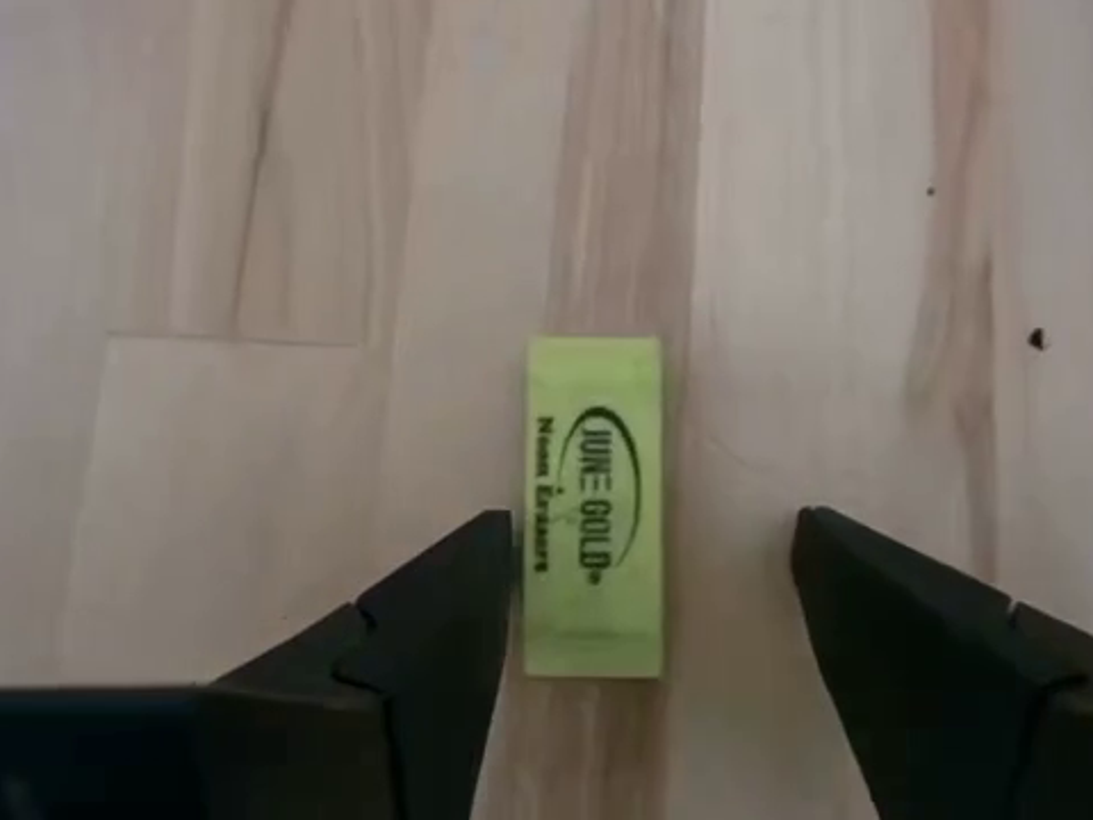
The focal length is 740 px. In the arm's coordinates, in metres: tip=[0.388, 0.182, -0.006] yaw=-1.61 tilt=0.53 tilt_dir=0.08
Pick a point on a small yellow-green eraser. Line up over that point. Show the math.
Small yellow-green eraser: pixel (595, 506)
Spot straight below the gripper: (653, 538)
Offset right in the picture ≈ -0.008 m
Offset up in the picture ≈ 0.005 m
Picture right, in the arm's axes = (cos(yaw), sin(yaw)) = (cos(-1.61), sin(-1.61)) = (-0.039, -0.999)
Picture up, in the arm's axes = (-sin(yaw), cos(yaw)) = (0.999, -0.039)
Move = offset right × picture right + offset up × picture up = -0.008 × (-0.039, -0.999) + 0.005 × (0.999, -0.039) = (0.005, 0.008) m
New position = tip + move = (0.388, 0.182) + (0.005, 0.008) = (0.393, 0.190) m
Length of the move = √(0.005² + 0.008²) = 0.009 m
Lined up already (within 0.02 m)? 0.009 < 0.02, so yes
